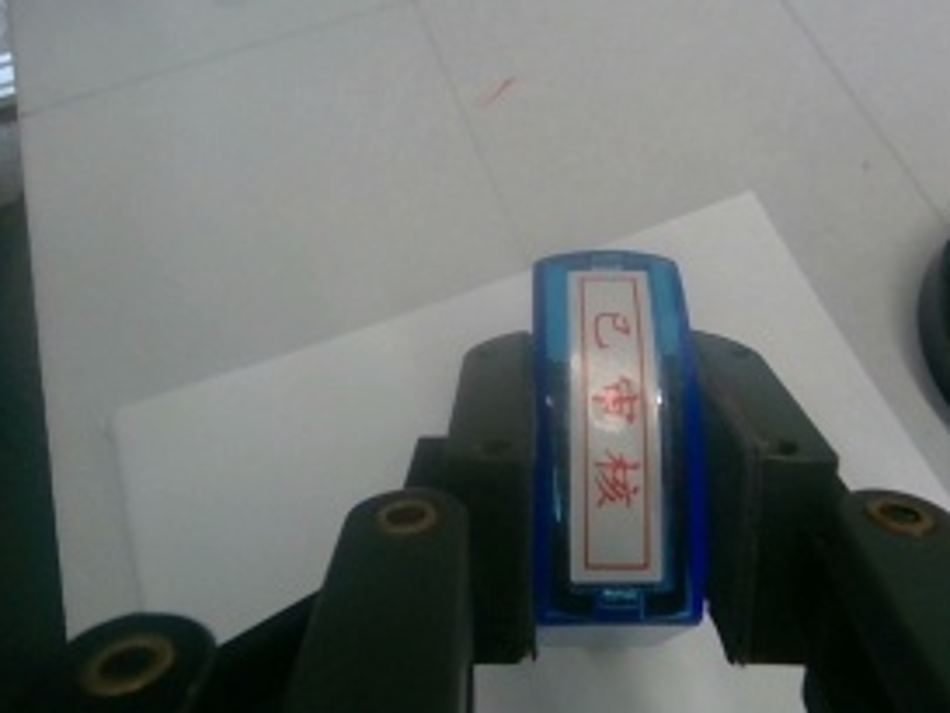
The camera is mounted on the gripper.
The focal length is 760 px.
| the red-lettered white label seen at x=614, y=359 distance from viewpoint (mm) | 86 |
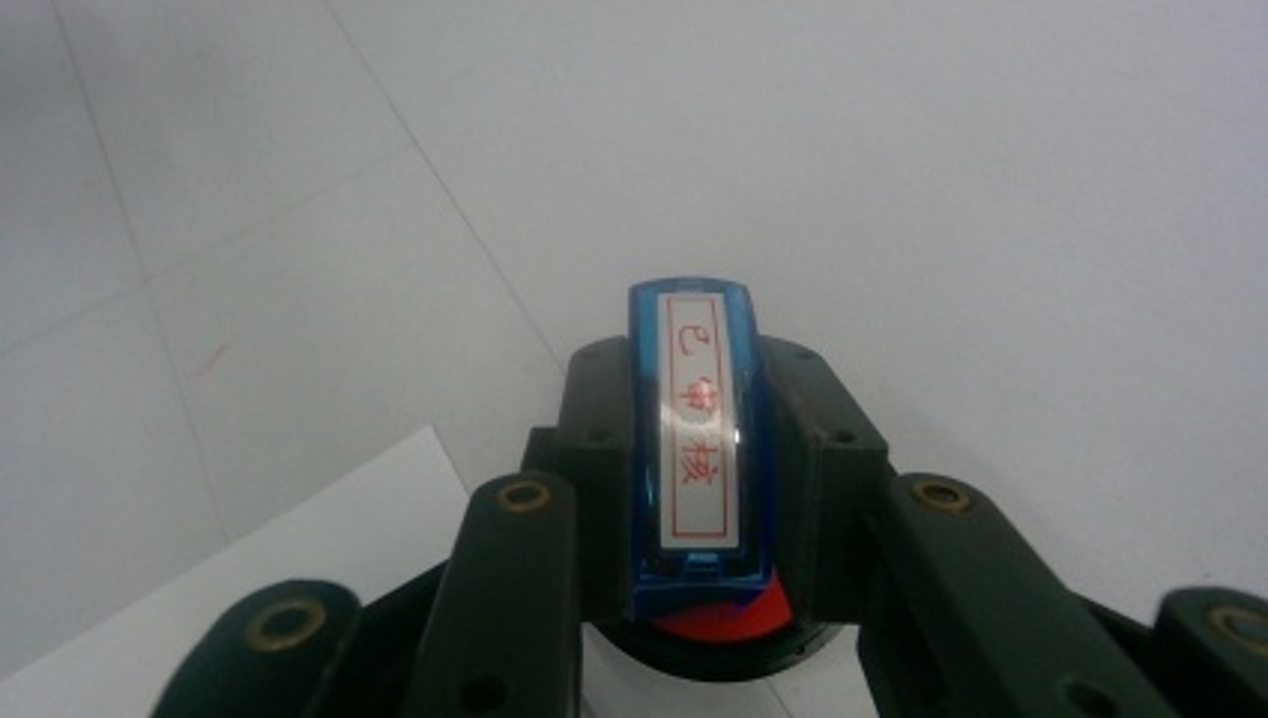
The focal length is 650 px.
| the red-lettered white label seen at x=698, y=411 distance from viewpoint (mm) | 87 |
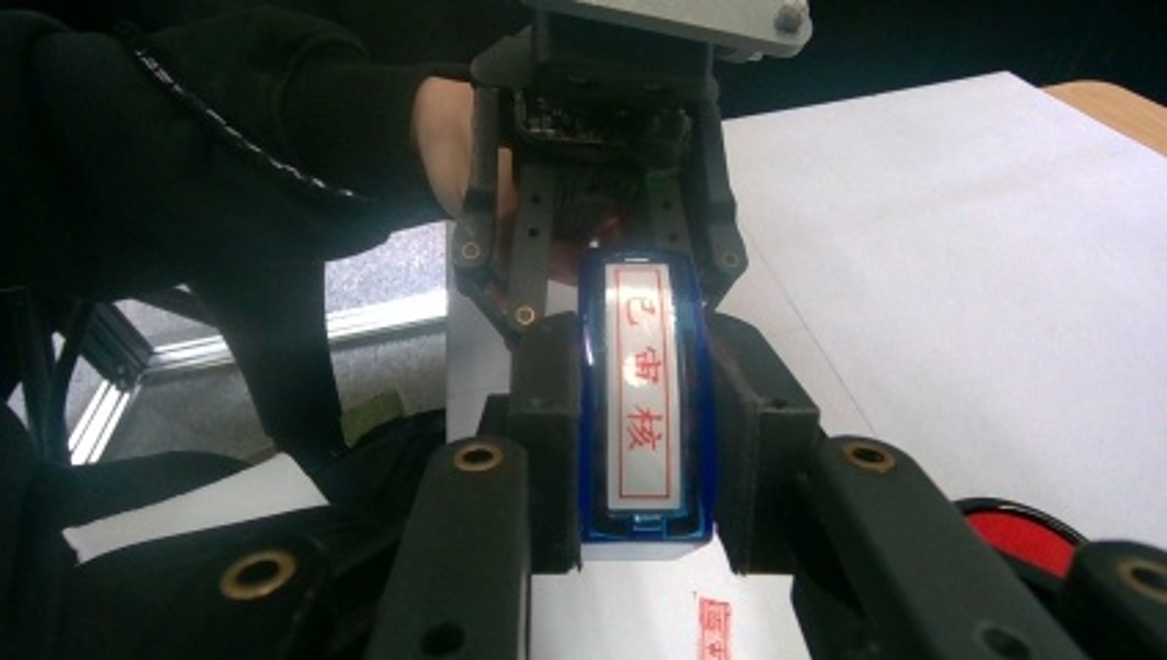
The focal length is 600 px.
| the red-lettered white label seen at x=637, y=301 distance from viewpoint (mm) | 93 |
